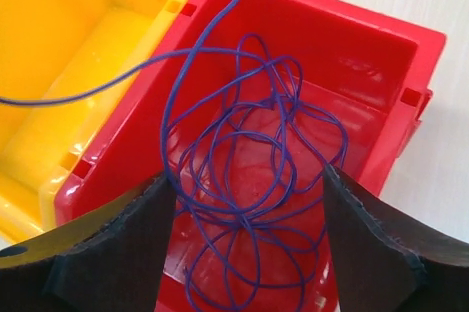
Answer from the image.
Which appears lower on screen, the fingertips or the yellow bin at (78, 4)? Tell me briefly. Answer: In the image, the fingertips appear lower than the yellow bin at (78, 4).
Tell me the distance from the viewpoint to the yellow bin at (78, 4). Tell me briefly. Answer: Estimated at 27 cm.
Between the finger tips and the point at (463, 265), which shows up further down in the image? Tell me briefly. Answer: The point at (463, 265) is further down in the image.
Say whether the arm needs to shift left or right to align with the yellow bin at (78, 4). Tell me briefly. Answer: Going by the photo, left.
